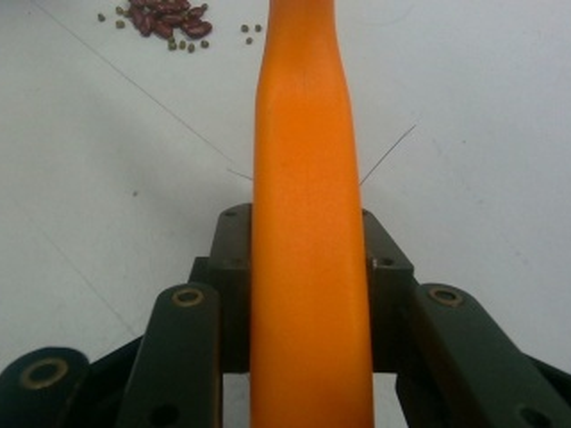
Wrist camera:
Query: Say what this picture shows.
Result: The picture shows a dark gripper holding an orange handle-like object over a pale surface with a small pile of reddish-brown beans and greenish round pieces.
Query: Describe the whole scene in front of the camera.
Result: A dark gripper holds a smooth orange handle-like object that runs up through the middle of the view and out of the top of the frame. Below it is a pale, whitish surface with some thin dark lines or strands on it. Toward the upper left lies a small pile of reddish-brown beans, with little greenish round pieces scattered around it.
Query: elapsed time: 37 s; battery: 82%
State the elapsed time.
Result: The elapsed time is 37 s.
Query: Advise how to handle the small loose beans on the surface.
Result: Gather them gently so they don't scatter.
Query: Estimate the extra distance from the camera to the beans at (168,20) compared with the point at (309,179). Give it in centimetres. Answer in JSON.
Result: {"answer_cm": 16}
